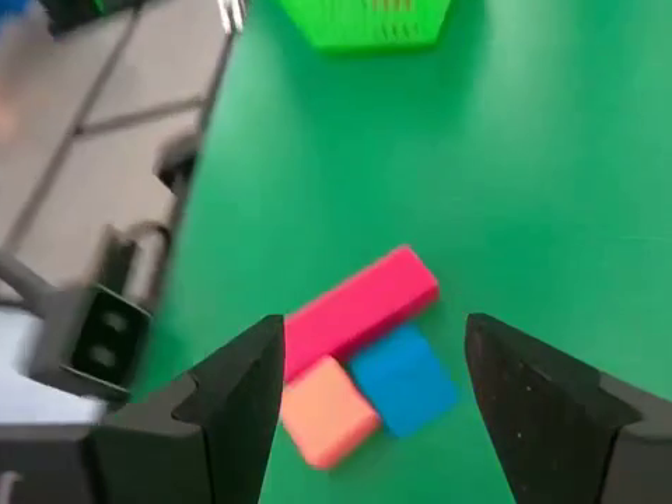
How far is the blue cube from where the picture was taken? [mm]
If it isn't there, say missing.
170 mm
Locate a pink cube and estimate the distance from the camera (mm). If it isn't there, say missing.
(328, 410), 171 mm
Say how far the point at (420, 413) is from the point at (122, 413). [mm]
135 mm
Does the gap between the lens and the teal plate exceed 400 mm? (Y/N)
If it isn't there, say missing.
missing
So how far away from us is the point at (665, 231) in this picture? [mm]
183 mm
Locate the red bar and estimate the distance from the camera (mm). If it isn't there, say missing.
(357, 311), 189 mm
